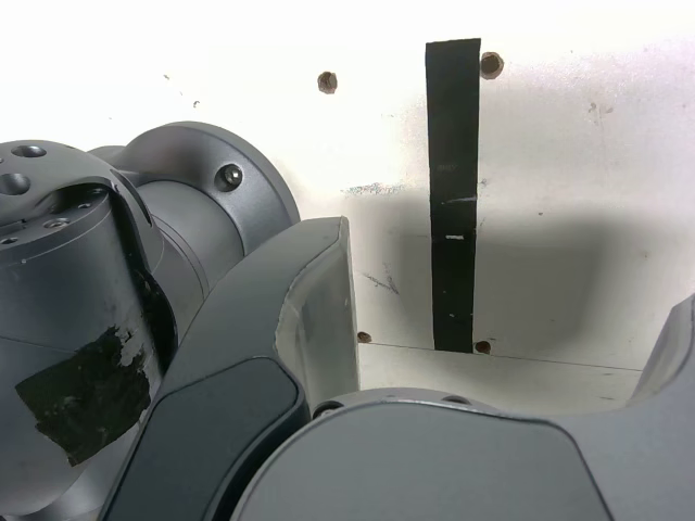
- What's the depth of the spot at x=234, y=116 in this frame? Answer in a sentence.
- It's 194 millimeters away.
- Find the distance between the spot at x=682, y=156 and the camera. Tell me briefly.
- Roughly 154 millimeters from the viewpoint.
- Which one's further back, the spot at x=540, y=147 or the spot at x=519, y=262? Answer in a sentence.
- The spot at x=519, y=262, it's more distant.
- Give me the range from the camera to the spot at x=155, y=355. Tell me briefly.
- Maybe 149 millimeters.
